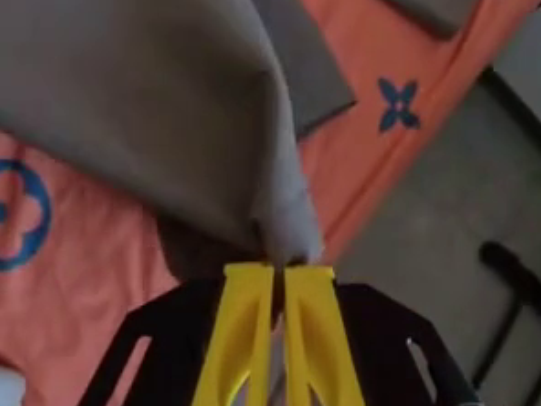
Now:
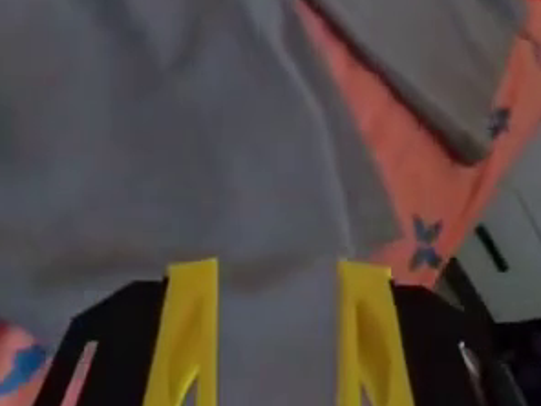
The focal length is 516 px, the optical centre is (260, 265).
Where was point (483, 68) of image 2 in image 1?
out of view
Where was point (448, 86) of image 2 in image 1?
out of view
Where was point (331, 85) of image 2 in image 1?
out of view
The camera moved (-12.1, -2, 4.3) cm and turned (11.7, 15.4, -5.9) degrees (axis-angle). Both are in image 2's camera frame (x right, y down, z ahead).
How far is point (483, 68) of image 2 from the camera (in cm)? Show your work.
Match in image 1: out of view, so can't triangulate
Depth ≈ 45.8 cm
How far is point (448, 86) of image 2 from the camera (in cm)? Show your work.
Match in image 1: out of view, so can't triangulate
Depth ≈ 41.5 cm
